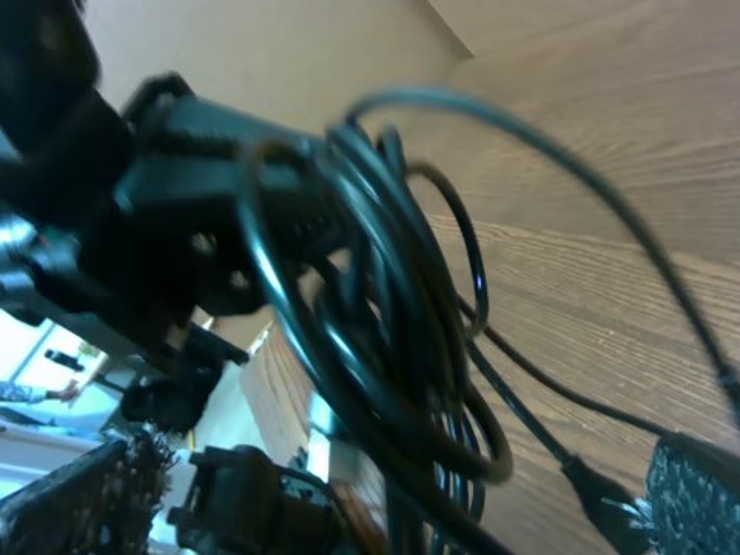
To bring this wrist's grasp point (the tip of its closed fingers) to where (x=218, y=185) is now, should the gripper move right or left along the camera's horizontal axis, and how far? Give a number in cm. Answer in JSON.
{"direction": "left", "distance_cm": 5.2}

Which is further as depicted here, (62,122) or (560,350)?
(560,350)

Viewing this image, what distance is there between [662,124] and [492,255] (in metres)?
0.222

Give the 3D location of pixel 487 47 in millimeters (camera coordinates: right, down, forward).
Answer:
(230, -448, 952)

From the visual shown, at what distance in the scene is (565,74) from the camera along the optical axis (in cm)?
68.6

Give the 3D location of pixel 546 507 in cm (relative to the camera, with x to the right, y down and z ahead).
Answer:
(12.9, 16.9, 35.6)

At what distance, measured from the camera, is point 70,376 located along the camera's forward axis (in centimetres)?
319.1

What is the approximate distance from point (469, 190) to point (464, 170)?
0.061 m

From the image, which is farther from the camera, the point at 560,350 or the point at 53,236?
the point at 560,350

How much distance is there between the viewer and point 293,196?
15.2 cm

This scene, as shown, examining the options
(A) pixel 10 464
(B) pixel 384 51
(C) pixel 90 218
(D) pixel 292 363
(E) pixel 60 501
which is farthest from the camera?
(B) pixel 384 51

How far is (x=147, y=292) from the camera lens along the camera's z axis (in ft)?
0.581

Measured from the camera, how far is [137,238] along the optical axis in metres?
0.160

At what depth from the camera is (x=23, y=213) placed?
6.60 inches

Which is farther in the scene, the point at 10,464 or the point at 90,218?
the point at 10,464

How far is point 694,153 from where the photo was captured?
42.9cm

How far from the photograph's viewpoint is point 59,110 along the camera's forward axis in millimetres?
151

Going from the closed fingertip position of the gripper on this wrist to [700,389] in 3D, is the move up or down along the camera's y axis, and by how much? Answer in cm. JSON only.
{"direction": "down", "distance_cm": 4.1}

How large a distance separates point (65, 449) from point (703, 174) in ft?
1.903

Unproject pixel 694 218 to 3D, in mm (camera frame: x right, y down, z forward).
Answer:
(269, -49, 391)

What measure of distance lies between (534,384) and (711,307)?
15.2 cm

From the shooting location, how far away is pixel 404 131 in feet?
3.467

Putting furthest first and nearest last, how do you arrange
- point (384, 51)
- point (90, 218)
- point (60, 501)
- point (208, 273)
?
point (384, 51) → point (208, 273) → point (90, 218) → point (60, 501)

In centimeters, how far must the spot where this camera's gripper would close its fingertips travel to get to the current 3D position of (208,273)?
11.0

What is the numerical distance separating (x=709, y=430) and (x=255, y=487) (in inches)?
13.61

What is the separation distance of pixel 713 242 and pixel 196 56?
2.852 feet

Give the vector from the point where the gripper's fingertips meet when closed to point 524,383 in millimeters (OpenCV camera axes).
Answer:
(130, 59, 340)
